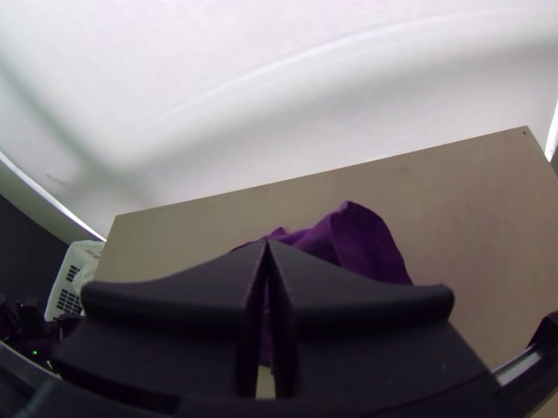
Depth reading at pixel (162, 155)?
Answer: About 60.7 cm.
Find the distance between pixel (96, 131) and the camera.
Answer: About 53.6 cm.
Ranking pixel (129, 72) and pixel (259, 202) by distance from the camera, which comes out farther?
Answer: Pixel (259, 202).
